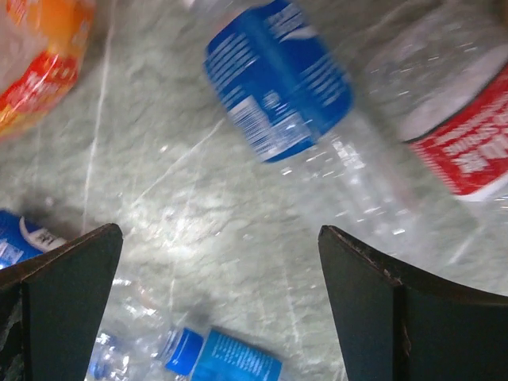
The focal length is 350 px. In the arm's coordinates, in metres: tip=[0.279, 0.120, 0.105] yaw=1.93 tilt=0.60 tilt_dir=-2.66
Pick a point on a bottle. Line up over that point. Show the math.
Bottle: at (279, 81)
Spot straight below the gripper: (237, 177)
Error right in the image ≈ 0.025 m
Error up in the image ≈ 0.063 m
Image right, in the arm's axes = (cos(yaw), sin(yaw)) = (cos(1.93), sin(1.93)) = (-0.352, 0.936)
Image up, in the arm's axes = (-sin(yaw), cos(yaw)) = (-0.936, -0.352)
Move = error right · image right + error up · image up = 0.025 · (-0.352, 0.936) + 0.063 · (-0.936, -0.352) = (-0.068, 0.001) m
Target = tip + move = (0.279, 0.120) + (-0.068, 0.001) = (0.211, 0.121) m
Length of the move = √((-0.068)² + 0.001²) = 0.068 m
Lined up before the move (within 0.02 m)? 0.068 ≥ 0.02, so no
